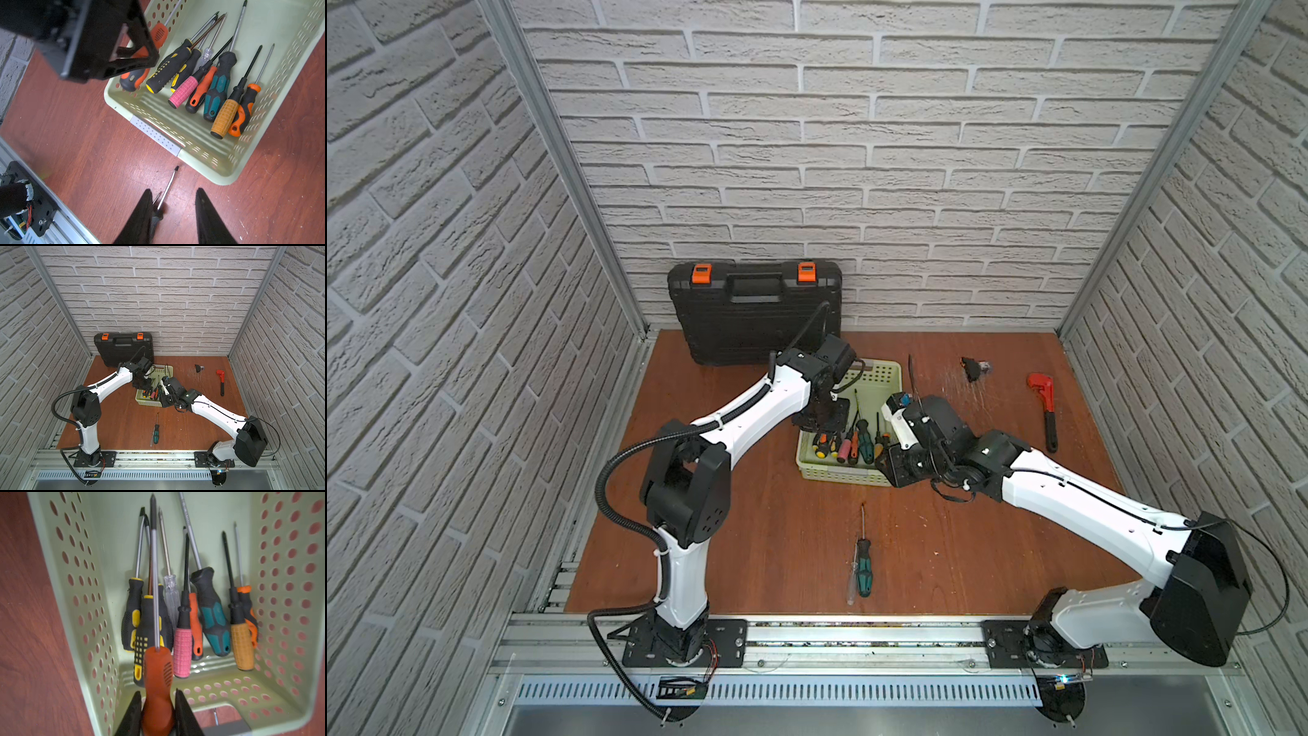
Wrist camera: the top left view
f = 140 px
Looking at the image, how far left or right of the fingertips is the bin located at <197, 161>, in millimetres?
Maybe 23 mm to the right.
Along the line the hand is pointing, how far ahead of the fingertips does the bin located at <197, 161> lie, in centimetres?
The bin located at <197, 161> is 5.7 cm ahead.
